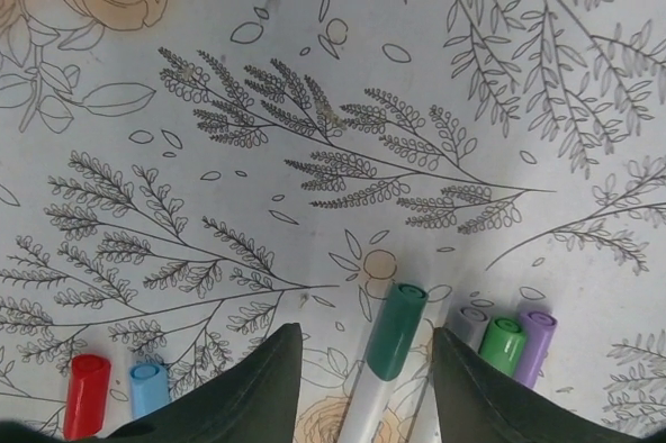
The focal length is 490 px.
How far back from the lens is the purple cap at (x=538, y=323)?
About 15.4 cm.
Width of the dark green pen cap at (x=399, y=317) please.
About 1.3 cm.
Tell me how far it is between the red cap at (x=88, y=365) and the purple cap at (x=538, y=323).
About 15.0 cm.
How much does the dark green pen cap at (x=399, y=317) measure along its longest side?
About 3.2 cm.
